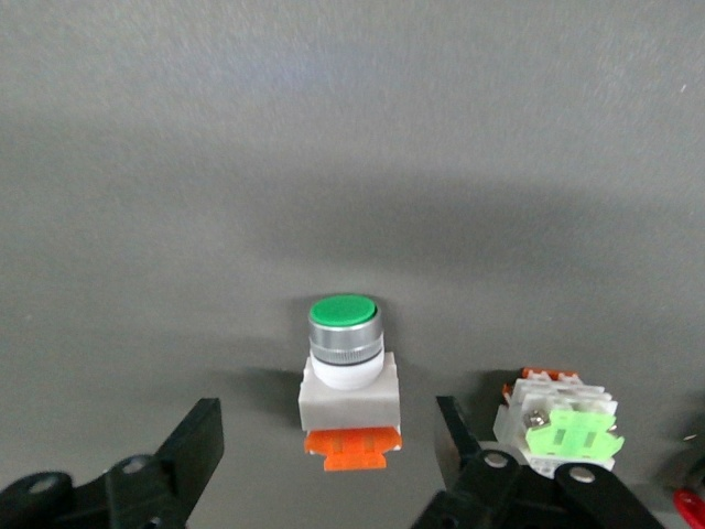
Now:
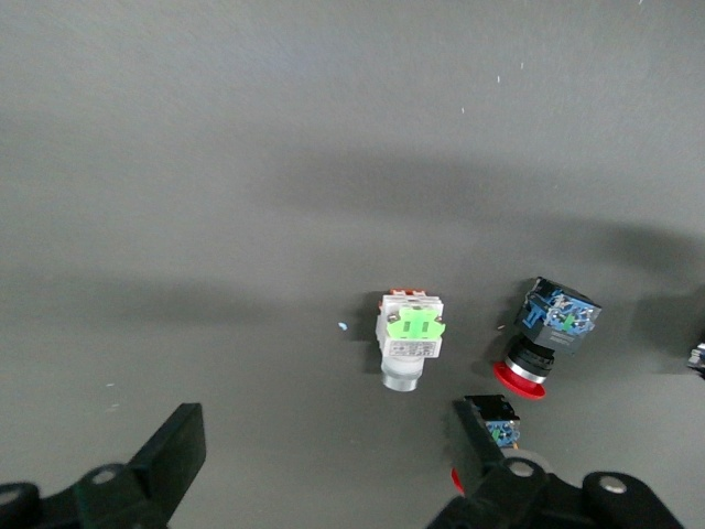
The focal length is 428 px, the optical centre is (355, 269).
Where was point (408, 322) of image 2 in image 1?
[562, 430]
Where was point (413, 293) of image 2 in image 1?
[561, 378]
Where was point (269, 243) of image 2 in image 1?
[345, 286]
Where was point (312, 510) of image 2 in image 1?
out of view
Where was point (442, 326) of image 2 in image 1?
[618, 441]
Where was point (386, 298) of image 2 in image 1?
[520, 383]
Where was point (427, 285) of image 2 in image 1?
[581, 366]
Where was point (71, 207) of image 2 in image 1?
[60, 217]
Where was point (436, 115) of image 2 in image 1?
[637, 94]
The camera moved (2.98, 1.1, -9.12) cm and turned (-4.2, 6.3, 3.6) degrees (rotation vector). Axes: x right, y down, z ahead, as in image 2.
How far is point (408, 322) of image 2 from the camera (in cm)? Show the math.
In image 1: (562, 430)
Lens distortion: small
Without the rotation = (562, 430) rotated by (4.2, -6.3, -3.6) degrees = (511, 378)
Shift in x = 511 − 408 = 103 px
Pixels from centre = 511 − 355 = 156 px
Depth = (focal length × move right − pixels from centre × move ahead) ÷ shift = (428 × 2.98 − 156 × (-9.12)) ÷ 103 = (1275.44 − (-1422.72)) ÷ 103 = 2698.16 ÷ 103 = 26.2 cm
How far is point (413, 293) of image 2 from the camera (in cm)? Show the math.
In image 1: (561, 378)
Lens distortion: small
Without the rotation = (561, 378) rotated by (4.2, -6.3, -3.6) degrees = (508, 330)
Shift in x = 508 − 413 = 95 px
Pixels from centre = 508 − 355 = 153 px
Depth = (focal length × move right − pixels from centre × move ahead) ÷ shift = (428 × 2.98 − 153 × (-9.12)) ÷ 95 = (1275.44 − (-1395.36)) ÷ 95 = 2670.8 ÷ 95 = 28.1 cm
